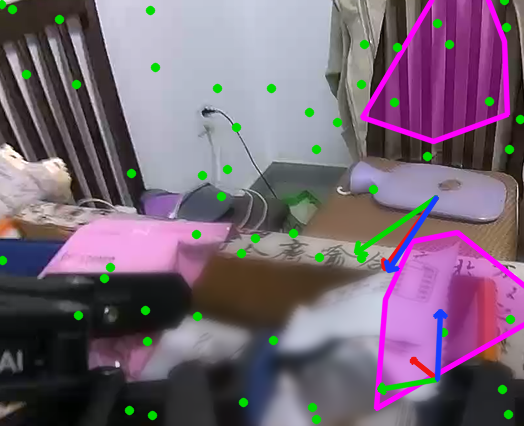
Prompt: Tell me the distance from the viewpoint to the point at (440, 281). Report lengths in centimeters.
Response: 12.1

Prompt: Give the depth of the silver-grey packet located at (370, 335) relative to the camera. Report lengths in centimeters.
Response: 11.1

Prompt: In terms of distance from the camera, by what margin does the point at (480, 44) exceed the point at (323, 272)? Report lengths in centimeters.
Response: 62.9

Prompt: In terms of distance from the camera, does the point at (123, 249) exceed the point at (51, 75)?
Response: no

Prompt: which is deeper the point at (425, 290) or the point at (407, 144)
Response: point at (407, 144)

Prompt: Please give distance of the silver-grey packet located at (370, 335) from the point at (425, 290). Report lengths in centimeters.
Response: 2.1

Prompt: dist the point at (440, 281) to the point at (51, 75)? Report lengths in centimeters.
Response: 95.5

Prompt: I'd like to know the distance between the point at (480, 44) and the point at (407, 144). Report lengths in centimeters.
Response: 28.5

